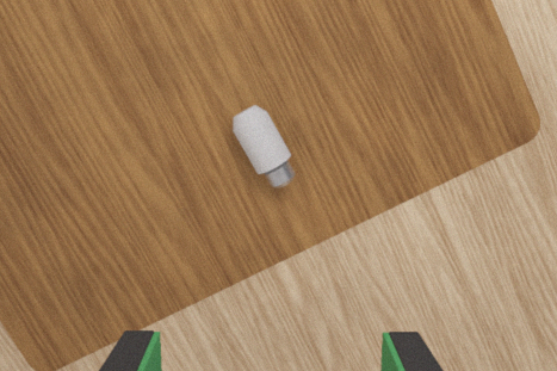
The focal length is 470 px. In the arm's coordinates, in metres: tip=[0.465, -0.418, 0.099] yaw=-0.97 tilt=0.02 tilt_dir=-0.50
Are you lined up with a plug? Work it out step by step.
Plug: pixel (264, 146)
Spot straight below the gripper: (266, 197)
Gap right in the picture ≈ -0.002 m
Gap up in the picture ≈ 0.038 m
Picture right, in the arm's axes = (cos(yaw), sin(yaw)) = (cos(-0.97), sin(-0.97)) = (0.565, -0.825)
Picture up, in the arm's axes = (-sin(yaw), cos(yaw)) = (0.825, 0.565)
Move = gap right · picture right + gap up · picture up = -0.002 · (0.565, -0.825) + 0.038 · (0.825, 0.565) = (0.030, 0.023) m
Goal = tip + move = (0.465, -0.418) + (0.030, 0.023) = (0.495, -0.395) m
Distance to move = √(0.030² + 0.023²) = 0.038 m
Lined up (within 0.02 m)? 0.038 ≥ 0.02, so no
